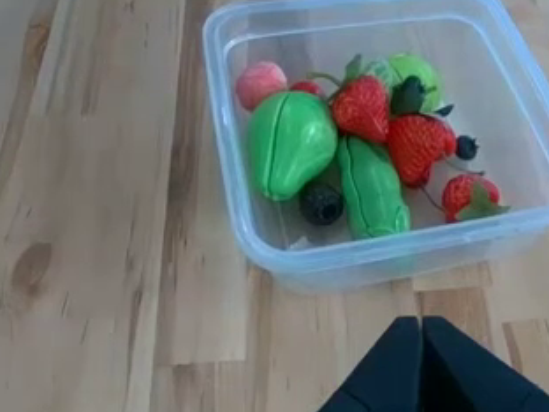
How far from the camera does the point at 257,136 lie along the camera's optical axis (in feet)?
1.030

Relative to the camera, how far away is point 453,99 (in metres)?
0.361

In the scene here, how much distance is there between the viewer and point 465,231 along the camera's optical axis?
0.247 m

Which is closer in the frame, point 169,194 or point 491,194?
point 491,194

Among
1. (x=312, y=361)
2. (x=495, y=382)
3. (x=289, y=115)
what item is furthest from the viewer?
(x=289, y=115)

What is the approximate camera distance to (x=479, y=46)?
1.099ft

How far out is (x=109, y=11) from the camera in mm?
436

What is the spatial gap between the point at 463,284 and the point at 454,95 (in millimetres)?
131

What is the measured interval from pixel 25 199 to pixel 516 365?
28.2 cm

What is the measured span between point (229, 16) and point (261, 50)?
0.026 meters

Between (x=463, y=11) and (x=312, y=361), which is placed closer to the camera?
(x=312, y=361)

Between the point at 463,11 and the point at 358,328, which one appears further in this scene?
the point at 463,11

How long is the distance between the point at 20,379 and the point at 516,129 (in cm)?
28.2

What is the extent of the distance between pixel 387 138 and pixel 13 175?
215 mm

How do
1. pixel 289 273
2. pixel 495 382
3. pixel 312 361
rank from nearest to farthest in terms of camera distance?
pixel 495 382 < pixel 289 273 < pixel 312 361

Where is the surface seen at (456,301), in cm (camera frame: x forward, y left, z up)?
(29.2, -9.7, -5.1)

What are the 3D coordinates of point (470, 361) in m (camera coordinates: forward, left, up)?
(0.079, -0.029, -0.023)

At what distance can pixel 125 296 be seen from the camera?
1.007ft

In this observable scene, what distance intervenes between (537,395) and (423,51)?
0.315 meters

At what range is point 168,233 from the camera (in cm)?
32.7

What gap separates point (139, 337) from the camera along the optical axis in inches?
11.56

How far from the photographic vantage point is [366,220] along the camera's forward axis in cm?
29.8

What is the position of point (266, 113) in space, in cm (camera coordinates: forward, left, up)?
(31.6, 0.3, 4.9)
